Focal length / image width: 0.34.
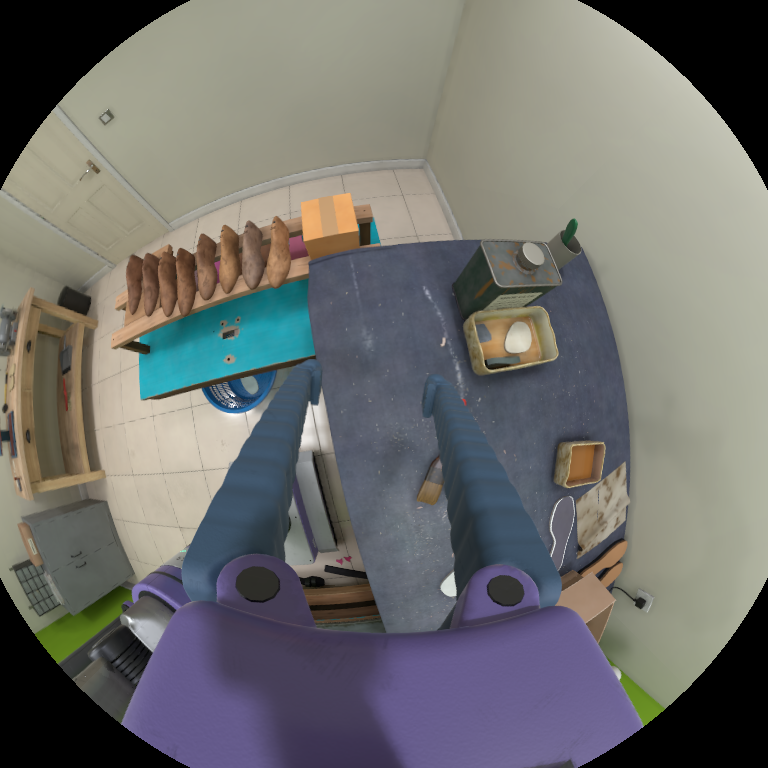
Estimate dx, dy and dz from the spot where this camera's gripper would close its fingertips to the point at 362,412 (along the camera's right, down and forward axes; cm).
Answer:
(-2.8, 5.1, 18.9)

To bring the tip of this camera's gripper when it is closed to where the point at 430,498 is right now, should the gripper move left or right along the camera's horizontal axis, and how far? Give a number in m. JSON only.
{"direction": "right", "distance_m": 0.105}

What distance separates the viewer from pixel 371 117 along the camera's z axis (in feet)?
3.338

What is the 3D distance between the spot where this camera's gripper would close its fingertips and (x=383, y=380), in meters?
0.197

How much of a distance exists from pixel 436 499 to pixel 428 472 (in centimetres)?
6.1

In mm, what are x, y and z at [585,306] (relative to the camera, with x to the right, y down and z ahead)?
(560, -215, 546)

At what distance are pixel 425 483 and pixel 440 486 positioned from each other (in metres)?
0.032

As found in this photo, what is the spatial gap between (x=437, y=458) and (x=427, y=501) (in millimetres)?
90

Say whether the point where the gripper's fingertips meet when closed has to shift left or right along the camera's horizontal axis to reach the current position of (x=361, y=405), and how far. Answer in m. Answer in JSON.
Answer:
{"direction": "left", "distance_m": 0.030}

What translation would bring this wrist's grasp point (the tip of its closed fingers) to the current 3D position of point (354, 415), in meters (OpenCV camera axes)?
(-0.043, 0.056, 0.188)

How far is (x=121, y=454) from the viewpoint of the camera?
1230 millimetres

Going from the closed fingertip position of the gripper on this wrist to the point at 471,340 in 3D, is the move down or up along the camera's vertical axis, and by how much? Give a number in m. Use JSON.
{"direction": "up", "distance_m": 0.088}

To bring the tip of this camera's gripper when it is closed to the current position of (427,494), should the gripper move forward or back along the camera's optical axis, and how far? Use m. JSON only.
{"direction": "forward", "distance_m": 0.168}

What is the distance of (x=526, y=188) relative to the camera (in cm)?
71.2

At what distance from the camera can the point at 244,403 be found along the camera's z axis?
1.250 metres

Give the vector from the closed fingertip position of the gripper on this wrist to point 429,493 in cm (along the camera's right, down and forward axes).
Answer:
(10.2, 21.0, 16.8)

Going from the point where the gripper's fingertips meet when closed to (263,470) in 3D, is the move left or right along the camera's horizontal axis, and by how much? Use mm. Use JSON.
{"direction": "left", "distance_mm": 30}

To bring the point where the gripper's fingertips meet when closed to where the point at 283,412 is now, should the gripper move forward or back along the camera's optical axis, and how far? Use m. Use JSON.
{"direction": "back", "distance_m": 0.162}

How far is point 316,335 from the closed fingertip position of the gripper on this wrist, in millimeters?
253

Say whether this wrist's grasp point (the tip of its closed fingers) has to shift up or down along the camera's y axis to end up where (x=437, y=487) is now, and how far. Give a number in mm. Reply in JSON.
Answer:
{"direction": "down", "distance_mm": 199}
